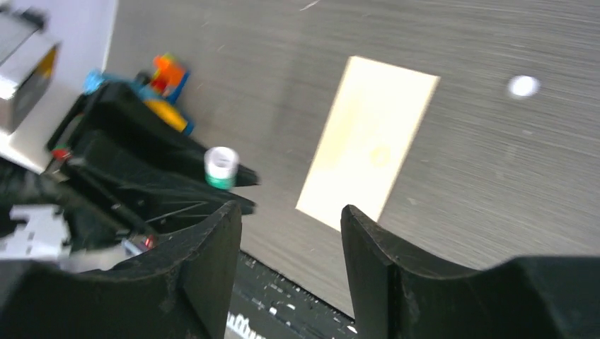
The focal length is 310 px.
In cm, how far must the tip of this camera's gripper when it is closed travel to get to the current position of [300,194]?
28.6

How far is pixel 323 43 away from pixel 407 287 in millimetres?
403

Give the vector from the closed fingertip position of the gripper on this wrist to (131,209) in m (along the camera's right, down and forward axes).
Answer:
(-0.110, 0.007, 0.059)

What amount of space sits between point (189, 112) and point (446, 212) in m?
0.42

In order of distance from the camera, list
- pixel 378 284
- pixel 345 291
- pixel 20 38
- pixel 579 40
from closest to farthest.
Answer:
1. pixel 378 284
2. pixel 20 38
3. pixel 579 40
4. pixel 345 291

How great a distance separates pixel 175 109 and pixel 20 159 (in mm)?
383

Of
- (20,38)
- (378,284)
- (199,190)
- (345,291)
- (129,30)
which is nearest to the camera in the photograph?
(378,284)

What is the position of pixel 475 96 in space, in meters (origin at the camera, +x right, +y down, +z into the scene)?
(0.197, -0.085, 0.334)

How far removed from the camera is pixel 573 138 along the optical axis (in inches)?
11.73

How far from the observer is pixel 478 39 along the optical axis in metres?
0.33

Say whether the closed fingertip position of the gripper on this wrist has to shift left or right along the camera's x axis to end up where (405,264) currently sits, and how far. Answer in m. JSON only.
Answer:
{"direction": "right", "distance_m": 0.030}

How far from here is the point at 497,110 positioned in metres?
0.33

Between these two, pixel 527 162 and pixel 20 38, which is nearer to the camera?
pixel 20 38

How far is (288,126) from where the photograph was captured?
44.0 cm

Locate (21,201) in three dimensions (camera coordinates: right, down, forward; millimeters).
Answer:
(-196, 20, 216)

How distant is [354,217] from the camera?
119 mm

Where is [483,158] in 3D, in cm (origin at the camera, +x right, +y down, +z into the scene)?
(20.5, -1.6, 33.3)

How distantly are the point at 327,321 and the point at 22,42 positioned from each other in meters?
0.42

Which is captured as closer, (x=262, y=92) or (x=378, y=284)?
(x=378, y=284)

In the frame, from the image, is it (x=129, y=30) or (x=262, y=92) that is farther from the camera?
(x=129, y=30)

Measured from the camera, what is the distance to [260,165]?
1.519 feet

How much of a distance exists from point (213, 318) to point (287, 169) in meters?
0.35

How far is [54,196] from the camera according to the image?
0.695 ft

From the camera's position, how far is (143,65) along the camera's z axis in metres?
0.57

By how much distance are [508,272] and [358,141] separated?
36.4 cm

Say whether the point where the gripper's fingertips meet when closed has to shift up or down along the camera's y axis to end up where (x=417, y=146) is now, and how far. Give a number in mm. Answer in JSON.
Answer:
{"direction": "up", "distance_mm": 50}

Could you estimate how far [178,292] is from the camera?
0.222 feet
